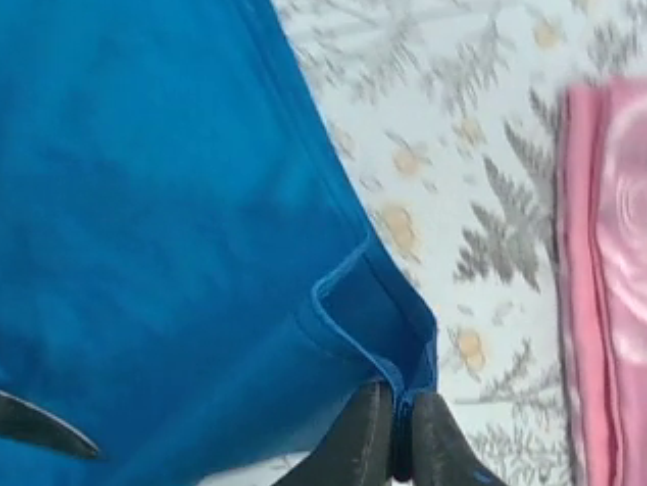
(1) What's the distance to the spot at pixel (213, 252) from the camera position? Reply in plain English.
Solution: The spot at pixel (213, 252) lies at roughly 30.6 cm from the camera.
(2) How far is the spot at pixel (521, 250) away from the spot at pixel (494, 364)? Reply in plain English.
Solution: The real-world distance between the spot at pixel (521, 250) and the spot at pixel (494, 364) is approximately 5.0 cm.
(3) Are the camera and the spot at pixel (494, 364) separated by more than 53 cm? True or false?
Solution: False
